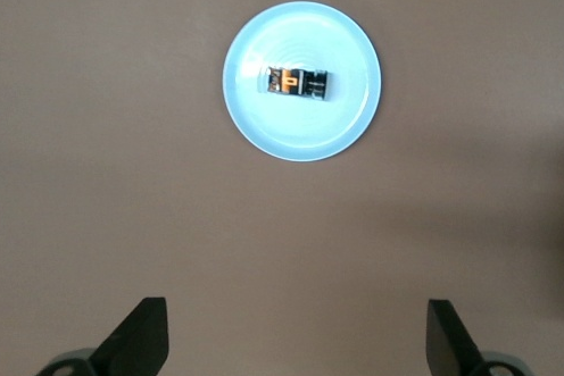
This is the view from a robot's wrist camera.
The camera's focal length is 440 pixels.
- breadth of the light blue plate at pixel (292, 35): 185 mm
